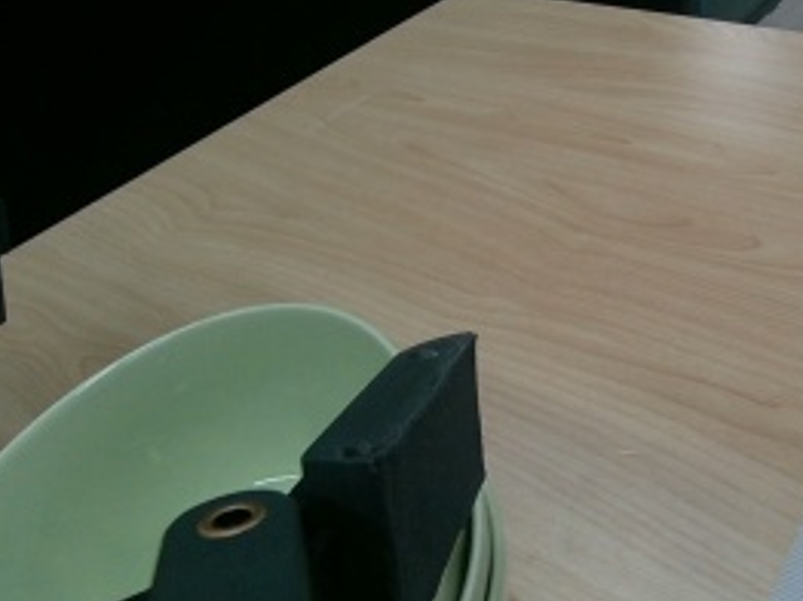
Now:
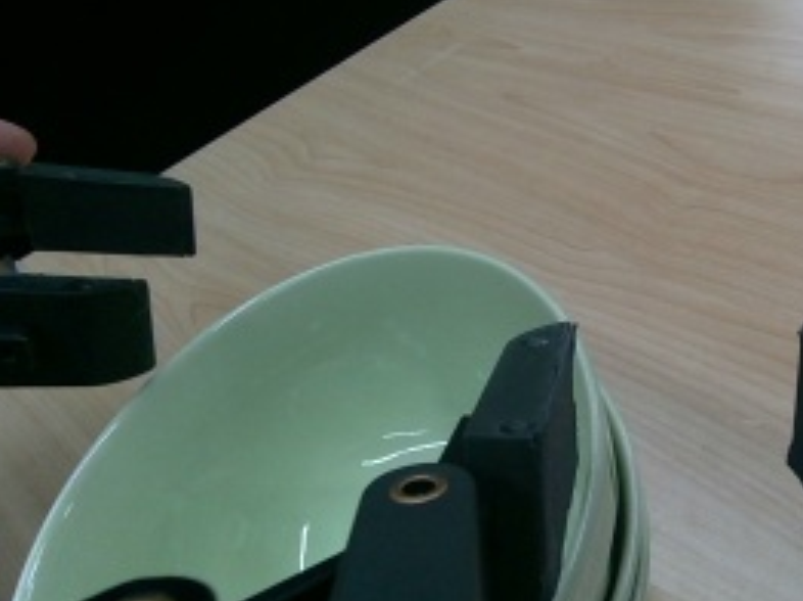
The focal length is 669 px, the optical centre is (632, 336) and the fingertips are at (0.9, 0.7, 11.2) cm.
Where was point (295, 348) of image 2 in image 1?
[168, 401]
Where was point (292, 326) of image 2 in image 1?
[165, 381]
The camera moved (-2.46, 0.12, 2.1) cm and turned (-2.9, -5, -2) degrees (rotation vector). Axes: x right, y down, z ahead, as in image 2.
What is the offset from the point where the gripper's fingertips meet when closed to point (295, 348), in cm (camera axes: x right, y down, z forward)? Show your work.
Match in image 1: (168, 401)
Lens distortion: too large to triangulate
Depth by eye ≈ 17.2 cm
Right of the camera = (x − centre x) × depth ÷ focal length = (295 − 632) × 17.2 ÷ 669 = -8.7 cm
Down from the camera = (y − centre y) × depth ÷ focal length = (348 − 336) × 17.2 ÷ 669 = 0.3 cm
From the fingertips = (right, down, depth) − fingertips = (-8.7, 0.3, 17.2) − (0.9, 0.7, 11.2) = (-9.6, -0.4, 6.0) cm
Between the fingers? no
